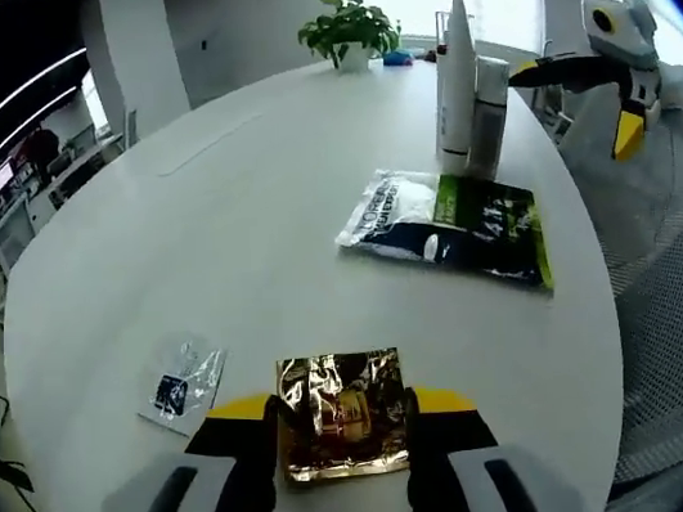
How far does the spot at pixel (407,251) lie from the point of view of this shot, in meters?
I'd say 0.183 m.
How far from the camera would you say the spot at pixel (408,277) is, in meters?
0.171 m, roughly.
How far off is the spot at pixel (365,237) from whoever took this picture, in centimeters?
19.8 cm.
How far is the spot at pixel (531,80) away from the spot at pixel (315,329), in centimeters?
~31.6 cm
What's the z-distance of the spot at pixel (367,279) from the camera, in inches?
I'd say 6.8 in.
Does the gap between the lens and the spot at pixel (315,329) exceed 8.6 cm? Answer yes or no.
Yes.
